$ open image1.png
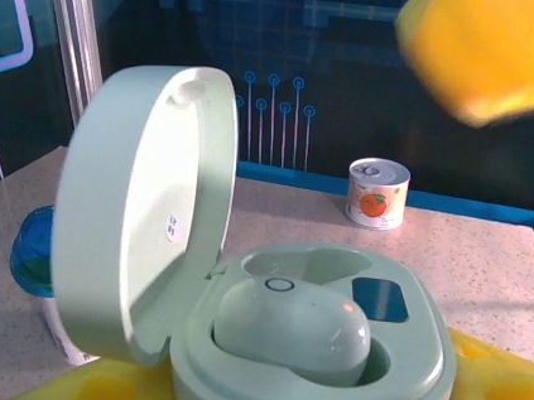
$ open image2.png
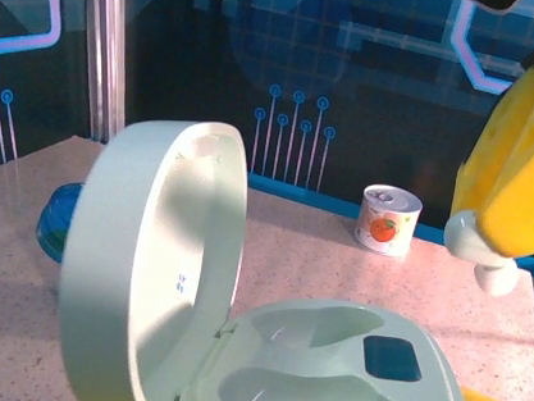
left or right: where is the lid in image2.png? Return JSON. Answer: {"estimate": "left"}
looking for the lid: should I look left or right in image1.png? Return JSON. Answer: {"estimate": "left"}
